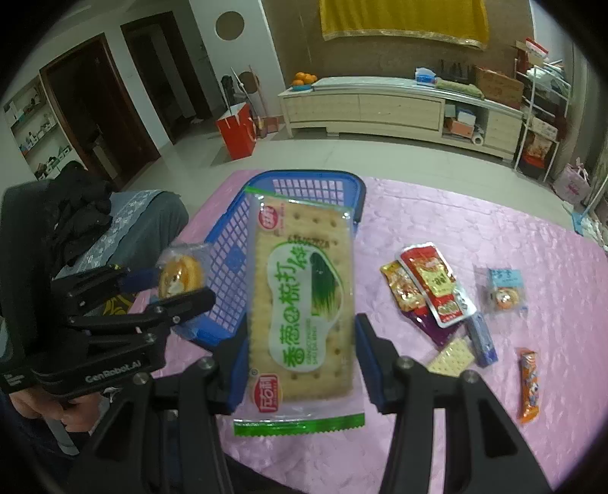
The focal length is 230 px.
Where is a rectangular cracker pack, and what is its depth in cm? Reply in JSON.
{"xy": [304, 381], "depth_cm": 8.7}
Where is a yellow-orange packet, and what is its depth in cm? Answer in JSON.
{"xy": [408, 297], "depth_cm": 29.3}
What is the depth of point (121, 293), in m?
0.134
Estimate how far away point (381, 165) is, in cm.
120.7
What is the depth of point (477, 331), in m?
0.229
